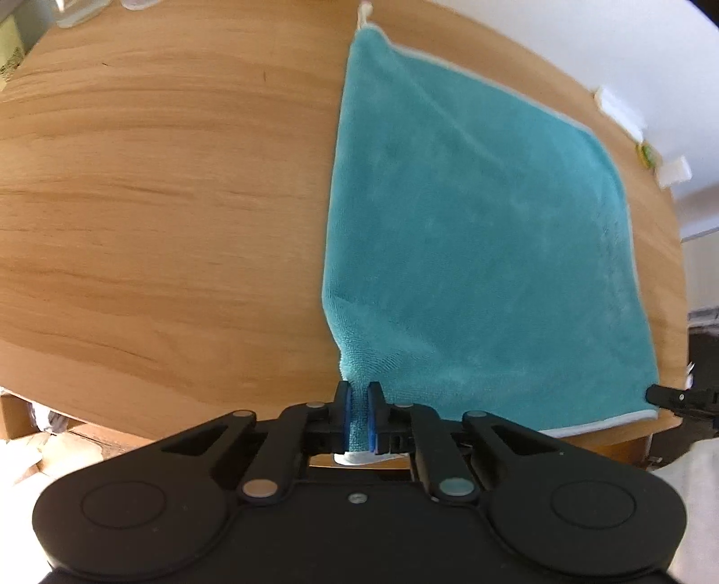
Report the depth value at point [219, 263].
7.9 in

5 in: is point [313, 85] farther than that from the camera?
Yes

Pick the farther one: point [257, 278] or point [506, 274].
Point [506, 274]

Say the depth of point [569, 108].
12.6 in

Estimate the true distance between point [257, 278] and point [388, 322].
3.5 in

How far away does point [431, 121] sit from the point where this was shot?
9.8 in

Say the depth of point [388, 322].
8.6 in

